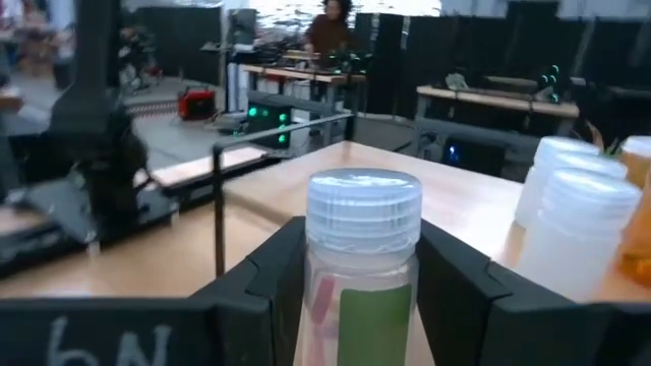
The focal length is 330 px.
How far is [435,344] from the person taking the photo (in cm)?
8.2

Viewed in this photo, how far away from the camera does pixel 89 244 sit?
0.398 m

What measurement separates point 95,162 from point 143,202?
101 millimetres

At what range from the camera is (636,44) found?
2673 millimetres

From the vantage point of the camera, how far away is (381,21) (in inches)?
133.68

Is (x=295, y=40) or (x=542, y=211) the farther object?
(x=295, y=40)

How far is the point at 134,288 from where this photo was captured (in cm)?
35.5

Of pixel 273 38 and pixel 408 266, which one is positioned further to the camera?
pixel 273 38

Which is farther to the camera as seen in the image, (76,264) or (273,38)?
(273,38)

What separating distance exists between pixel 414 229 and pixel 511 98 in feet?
9.857

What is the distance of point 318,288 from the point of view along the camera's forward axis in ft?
0.286

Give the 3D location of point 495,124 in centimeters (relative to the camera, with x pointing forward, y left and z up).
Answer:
(264.7, -137.7, 46.6)

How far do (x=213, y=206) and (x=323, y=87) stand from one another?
2.626 meters

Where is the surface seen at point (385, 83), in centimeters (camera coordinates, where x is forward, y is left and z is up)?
(355.4, -65.2, 105.8)

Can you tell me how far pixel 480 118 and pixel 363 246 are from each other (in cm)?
293.7

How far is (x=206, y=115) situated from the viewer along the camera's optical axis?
12.856ft

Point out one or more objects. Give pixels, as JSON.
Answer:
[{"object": "small clear bottle", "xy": [363, 259]}]

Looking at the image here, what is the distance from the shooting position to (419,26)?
10.742 feet
